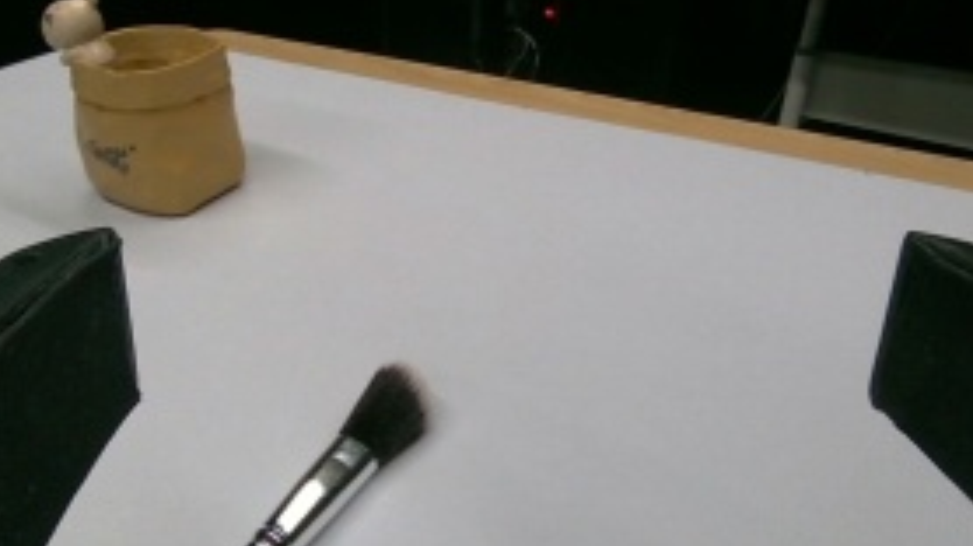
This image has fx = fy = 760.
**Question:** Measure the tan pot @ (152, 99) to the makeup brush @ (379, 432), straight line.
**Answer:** Estimated: 20.2 centimetres.

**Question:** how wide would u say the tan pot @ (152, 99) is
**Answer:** Looks like 7.4 centimetres.

